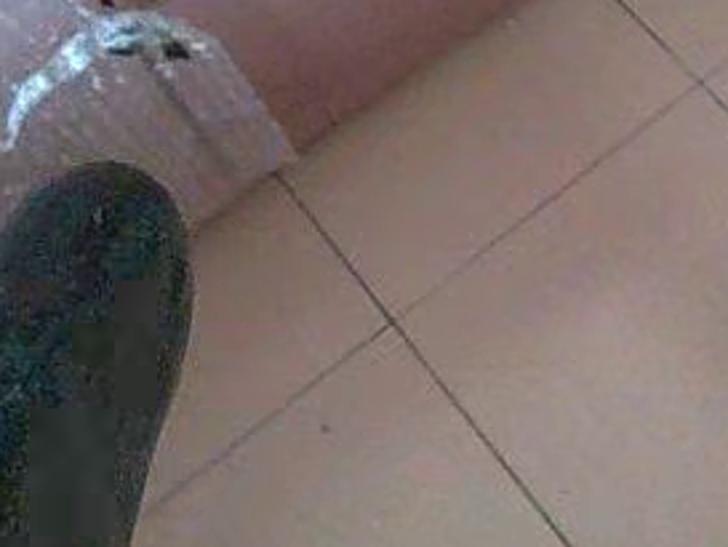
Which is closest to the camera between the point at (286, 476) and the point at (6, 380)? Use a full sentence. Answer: Comparing how far the point at (286, 476) and the point at (6, 380) are from the camera, the nearer is the point at (6, 380).
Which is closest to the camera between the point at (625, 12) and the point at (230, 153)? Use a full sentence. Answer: Comparing how far the point at (625, 12) and the point at (230, 153) are from the camera, the nearer is the point at (230, 153).
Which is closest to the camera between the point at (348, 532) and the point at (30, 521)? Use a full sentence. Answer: Comparing how far the point at (348, 532) and the point at (30, 521) are from the camera, the nearer is the point at (30, 521).
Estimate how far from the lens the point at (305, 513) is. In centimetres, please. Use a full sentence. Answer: Seen from the camera, the point at (305, 513) lies at a depth of 75.9 cm.
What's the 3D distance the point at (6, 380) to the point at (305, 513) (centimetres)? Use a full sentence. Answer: The point at (6, 380) and the point at (305, 513) are 70.7 cm apart.
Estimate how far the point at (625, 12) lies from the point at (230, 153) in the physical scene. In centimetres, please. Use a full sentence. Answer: The actual distance between the point at (230, 153) and the point at (625, 12) is close to 33.6 cm.
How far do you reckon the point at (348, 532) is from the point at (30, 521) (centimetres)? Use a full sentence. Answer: The distance from the point at (348, 532) to the point at (30, 521) is 70.0 cm.
